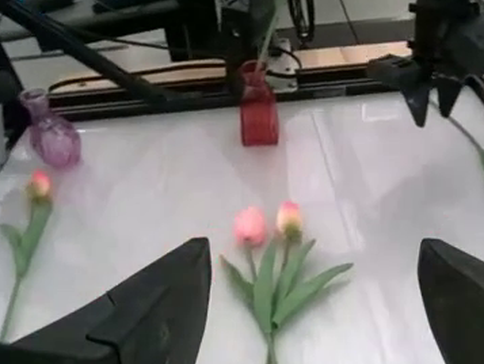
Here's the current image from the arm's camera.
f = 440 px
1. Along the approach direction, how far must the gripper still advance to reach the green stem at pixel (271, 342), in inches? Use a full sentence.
In the pointing direction, the distance still to close between the jaws and the green stem at pixel (271, 342) is 9.0 inches.
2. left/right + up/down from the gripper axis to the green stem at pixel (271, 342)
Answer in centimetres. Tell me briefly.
Shift 1.5 centimetres to the left and 22.1 centimetres down.
